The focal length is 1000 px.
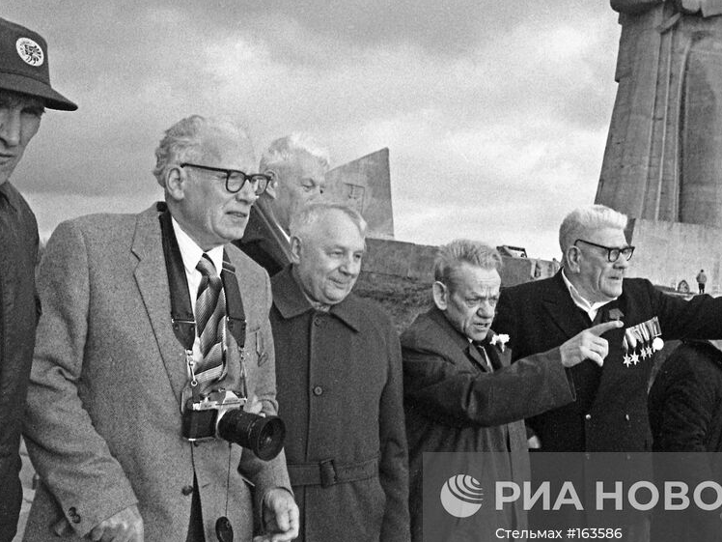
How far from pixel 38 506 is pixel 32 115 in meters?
0.93

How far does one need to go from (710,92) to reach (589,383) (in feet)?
47.6

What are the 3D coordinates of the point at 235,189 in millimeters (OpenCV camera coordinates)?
(-322, -209, 2589)

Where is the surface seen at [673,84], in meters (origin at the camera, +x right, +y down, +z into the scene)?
(5.43, -3.23, 16.97)

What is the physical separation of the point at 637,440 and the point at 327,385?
1.43 meters

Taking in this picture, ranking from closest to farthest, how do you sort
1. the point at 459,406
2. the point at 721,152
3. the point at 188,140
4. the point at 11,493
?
the point at 11,493, the point at 188,140, the point at 459,406, the point at 721,152

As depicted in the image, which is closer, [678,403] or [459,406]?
[459,406]

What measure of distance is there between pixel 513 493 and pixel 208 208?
144cm

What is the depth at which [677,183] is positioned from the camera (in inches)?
668

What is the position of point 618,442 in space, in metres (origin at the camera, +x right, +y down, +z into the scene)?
(0.95, 0.64, 3.71)

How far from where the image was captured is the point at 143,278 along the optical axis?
2.53 meters

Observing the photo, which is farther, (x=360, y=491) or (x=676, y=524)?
(x=676, y=524)

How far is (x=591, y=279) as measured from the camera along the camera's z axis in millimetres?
3782

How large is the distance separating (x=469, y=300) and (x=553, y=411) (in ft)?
2.40

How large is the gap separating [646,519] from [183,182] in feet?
6.99

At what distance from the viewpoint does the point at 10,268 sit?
2175mm

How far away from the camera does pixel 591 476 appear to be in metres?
3.65

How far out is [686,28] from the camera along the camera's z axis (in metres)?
16.9

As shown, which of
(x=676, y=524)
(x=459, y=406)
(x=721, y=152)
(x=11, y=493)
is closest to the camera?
(x=11, y=493)

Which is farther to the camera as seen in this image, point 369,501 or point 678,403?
point 678,403

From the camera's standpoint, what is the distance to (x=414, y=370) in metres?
3.25

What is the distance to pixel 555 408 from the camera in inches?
139

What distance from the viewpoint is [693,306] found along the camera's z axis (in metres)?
3.90
